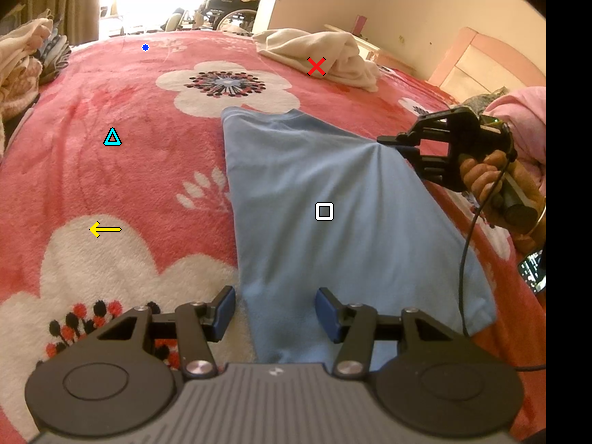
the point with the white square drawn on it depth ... 7.5 inches.
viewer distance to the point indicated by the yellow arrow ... 6.0 inches.
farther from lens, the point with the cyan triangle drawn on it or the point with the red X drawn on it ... The point with the red X drawn on it.
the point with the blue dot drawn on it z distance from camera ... 16.5 inches.
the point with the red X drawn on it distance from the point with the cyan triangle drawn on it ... 18.4 inches.
